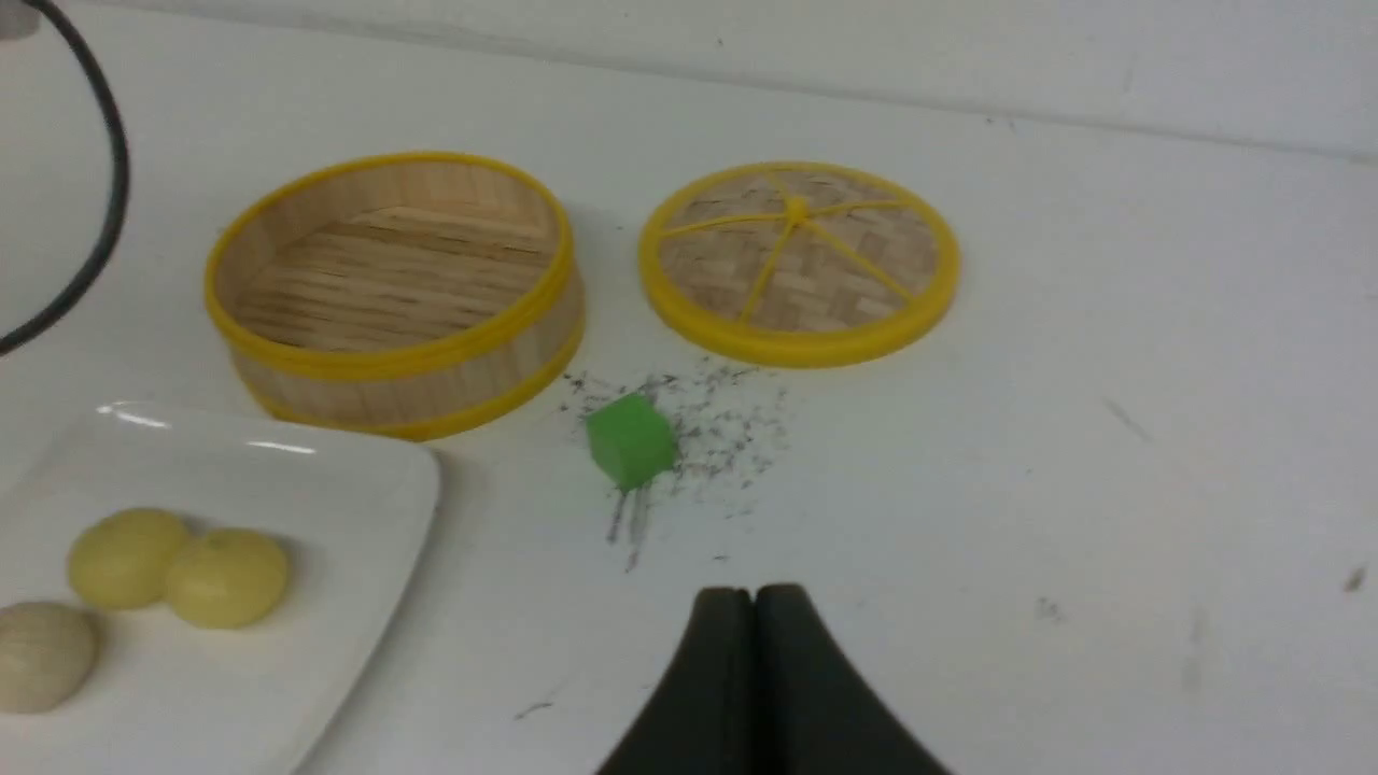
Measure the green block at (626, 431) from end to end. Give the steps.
Actual size ≈ 4.6 cm
Opposite edges: (611, 404), (651, 477)
Size in pixels = sqrt((651 - 611)^2 + (477 - 404)^2) = 83 px
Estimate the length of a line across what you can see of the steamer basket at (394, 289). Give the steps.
Actual size ≈ 19.9 cm
Opposite edges: (221, 333), (573, 263)
Size in pixels = sqrt((573 - 221)^2 + (333 - 263)^2) = 359 px
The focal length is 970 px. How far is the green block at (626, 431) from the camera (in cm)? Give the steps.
Distance from the camera = focal length * actual size / size in pixels = 970 * 4.6 / 83 = 53.8 cm
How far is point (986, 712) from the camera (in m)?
0.441
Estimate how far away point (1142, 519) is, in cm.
52.0
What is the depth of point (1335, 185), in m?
0.747
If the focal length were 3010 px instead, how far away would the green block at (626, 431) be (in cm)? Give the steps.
Distance from the camera = focal length * actual size / size in pixels = 3010 * 4.6 / 83 = 166.8 cm
